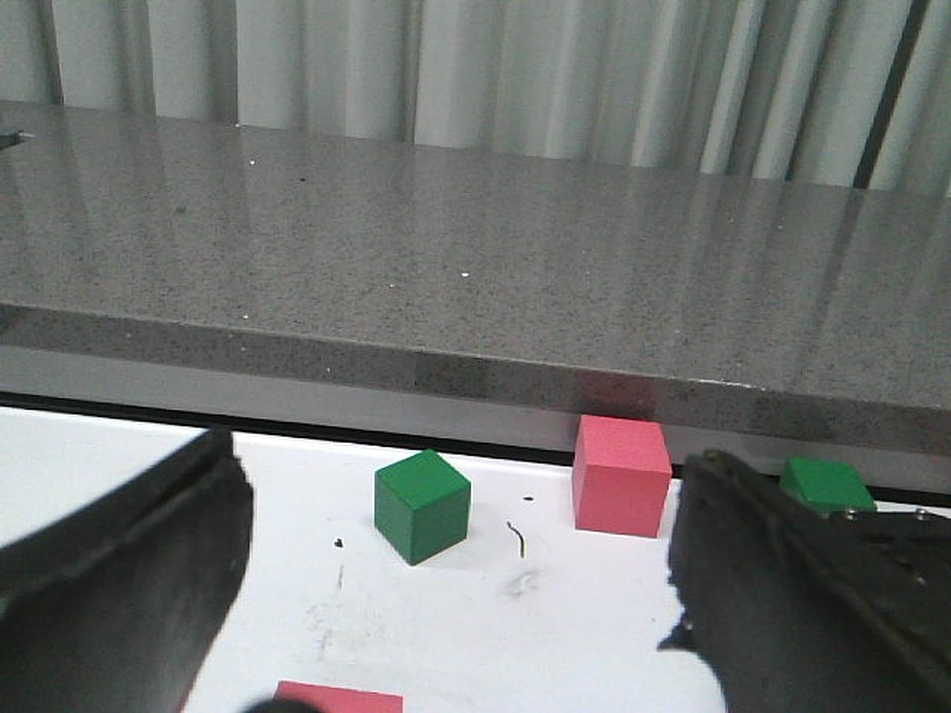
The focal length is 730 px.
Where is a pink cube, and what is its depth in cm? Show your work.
Position in the image: (623, 471)
Edges: (615, 534), (628, 418)
Span in the image = sqrt((628 - 615)^2 + (534 - 418)^2) = 117 px
Real span ≈ 8.4 cm
Depth = focal length * real span / span in the image = 730 * 8.4 / 117 = 52.4 cm
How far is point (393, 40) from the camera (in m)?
1.072
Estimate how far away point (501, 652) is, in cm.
43.5
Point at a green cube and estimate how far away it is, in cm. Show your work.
Position in the image: (422, 505)
Edges: (401, 461), (445, 549)
Span in the image = sqrt((445 - 401)^2 + (549 - 461)^2) = 98 px
Real span ≈ 6.6 cm
Depth = focal length * real span / span in the image = 730 * 6.6 / 98 = 49.2 cm
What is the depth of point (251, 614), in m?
0.445
